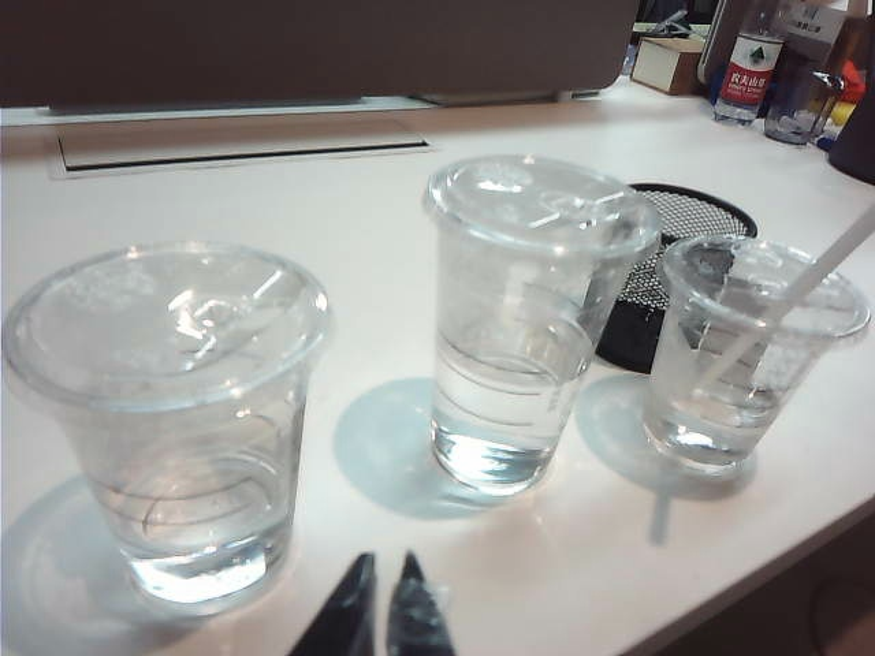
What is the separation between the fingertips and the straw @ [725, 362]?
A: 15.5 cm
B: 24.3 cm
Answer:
B: 24.3 cm
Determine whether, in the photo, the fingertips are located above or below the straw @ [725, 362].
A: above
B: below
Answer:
B: below
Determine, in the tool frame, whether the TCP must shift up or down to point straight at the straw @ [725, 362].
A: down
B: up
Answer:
A: down
